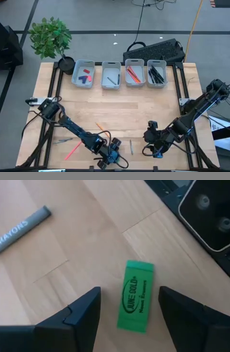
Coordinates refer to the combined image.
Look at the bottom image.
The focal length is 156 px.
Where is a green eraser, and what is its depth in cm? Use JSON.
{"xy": [136, 296], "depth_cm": 10.2}
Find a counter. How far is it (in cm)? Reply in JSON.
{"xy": [82, 237], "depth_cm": 11.7}
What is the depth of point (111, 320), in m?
0.101
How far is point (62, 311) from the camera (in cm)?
7.0
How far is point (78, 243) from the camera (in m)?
0.116
